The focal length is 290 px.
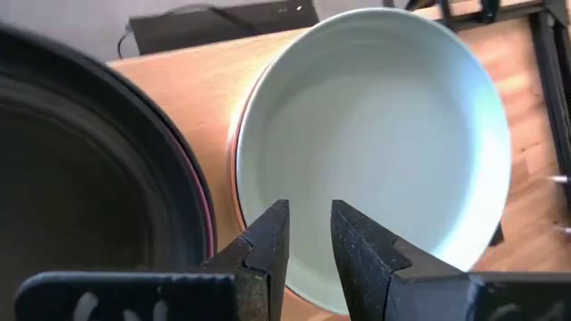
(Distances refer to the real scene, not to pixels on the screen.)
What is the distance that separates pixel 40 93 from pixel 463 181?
0.263 metres

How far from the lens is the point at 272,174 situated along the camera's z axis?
7.22 inches

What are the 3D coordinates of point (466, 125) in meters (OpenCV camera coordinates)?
(0.135, -0.029, 0.217)

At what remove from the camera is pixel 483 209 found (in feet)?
0.686

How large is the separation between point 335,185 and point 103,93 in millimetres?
148

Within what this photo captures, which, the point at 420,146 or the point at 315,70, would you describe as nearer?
the point at 315,70

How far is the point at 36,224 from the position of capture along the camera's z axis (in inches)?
5.42

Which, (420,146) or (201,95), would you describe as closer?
(201,95)

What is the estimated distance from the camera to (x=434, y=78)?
21.1 centimetres

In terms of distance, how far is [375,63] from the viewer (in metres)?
0.204

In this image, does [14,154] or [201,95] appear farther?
[201,95]

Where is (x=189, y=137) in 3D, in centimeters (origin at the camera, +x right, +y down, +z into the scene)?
(-5.9, -1.5, 17.5)

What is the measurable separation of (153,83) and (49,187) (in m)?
0.075

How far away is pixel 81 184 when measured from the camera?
13.9 cm

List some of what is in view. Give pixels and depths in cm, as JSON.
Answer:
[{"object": "black plate", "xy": [80, 178], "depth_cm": 13.8}, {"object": "pale sage green plate", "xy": [375, 134], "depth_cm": 21.6}]

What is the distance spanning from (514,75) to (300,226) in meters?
0.544

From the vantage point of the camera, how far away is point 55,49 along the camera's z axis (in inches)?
4.49

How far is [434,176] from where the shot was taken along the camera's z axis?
224mm
